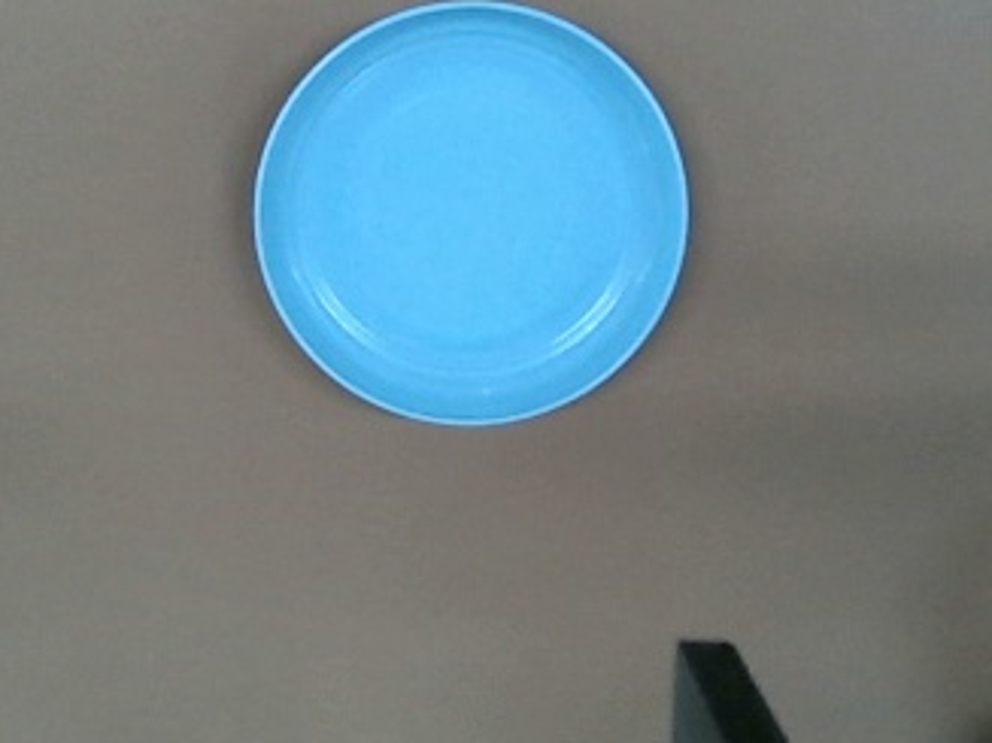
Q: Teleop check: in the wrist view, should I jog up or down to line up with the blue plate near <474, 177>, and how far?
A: Up by 4.4 cm
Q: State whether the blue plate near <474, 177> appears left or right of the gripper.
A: Right
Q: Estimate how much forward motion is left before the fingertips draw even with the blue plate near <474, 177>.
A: 39.5 cm
